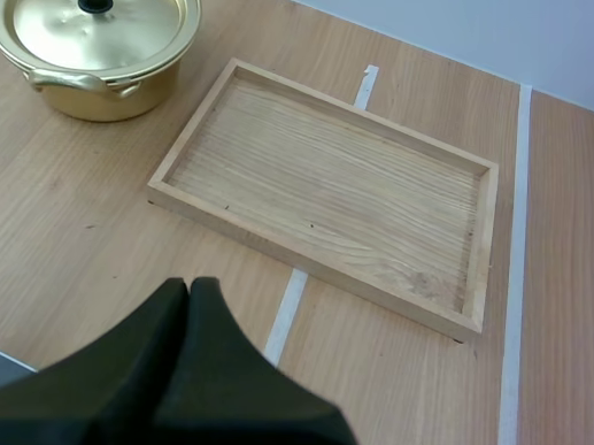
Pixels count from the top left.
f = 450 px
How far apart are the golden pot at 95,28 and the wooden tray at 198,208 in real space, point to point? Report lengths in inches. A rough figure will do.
6 in
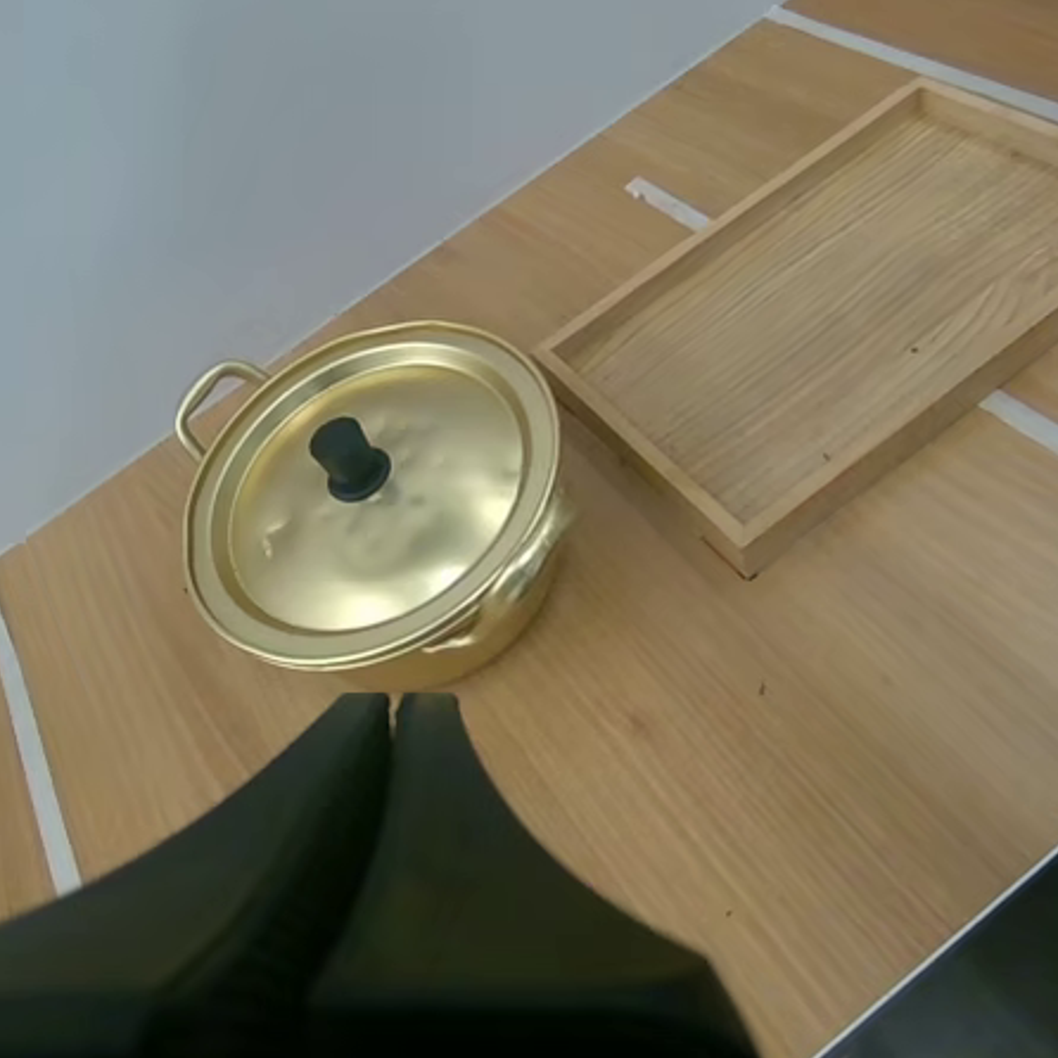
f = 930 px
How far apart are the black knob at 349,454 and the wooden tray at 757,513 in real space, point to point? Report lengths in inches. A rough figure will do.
7 in
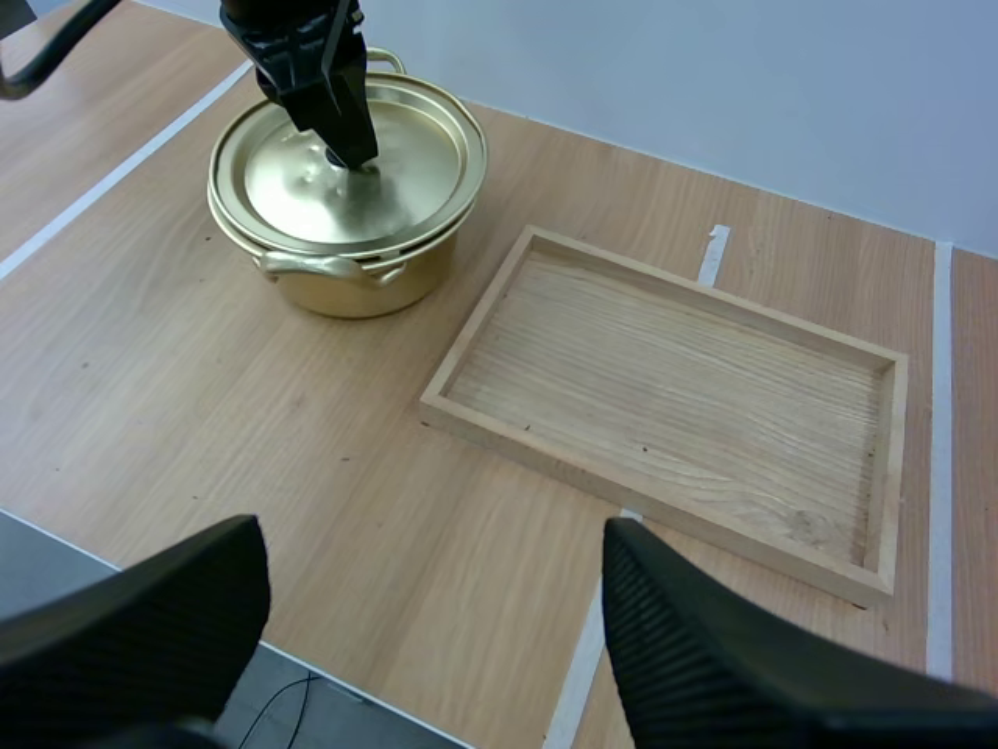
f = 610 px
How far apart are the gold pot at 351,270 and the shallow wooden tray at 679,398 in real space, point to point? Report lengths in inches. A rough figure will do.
8 in
